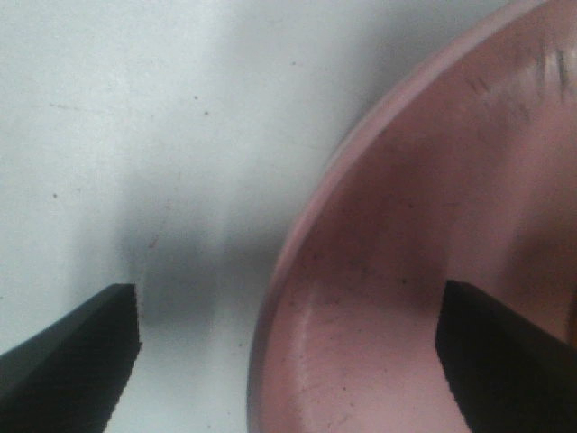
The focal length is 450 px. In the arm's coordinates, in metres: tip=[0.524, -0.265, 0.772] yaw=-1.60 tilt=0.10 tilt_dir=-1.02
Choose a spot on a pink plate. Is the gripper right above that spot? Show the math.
Pink plate: pixel (452, 184)
Where the gripper would land: (286, 301)
Error right in the picture ≈ 0.046 m
Error up in the picture ≈ 0.032 m
Picture right, in the arm's axes = (cos(yaw), sin(yaw)) = (cos(-1.60), sin(-1.60)) = (-0.029, -1.000)
Picture up, in the arm's axes = (-sin(yaw), cos(yaw)) = (1.000, -0.029)
Move = error right * picture right + error up * picture up = 0.046 * (-0.029, -1.000) + 0.032 * (1.000, -0.029) = (0.031, -0.047) m
Goal = tip + move = (0.524, -0.265) + (0.031, -0.047) = (0.555, -0.312) m
Length of the move = sqrt(0.031^2 + (-0.047)^2) = 0.056 m
Lined up (within 0.02 m)? 0.056 >= 0.02, so no
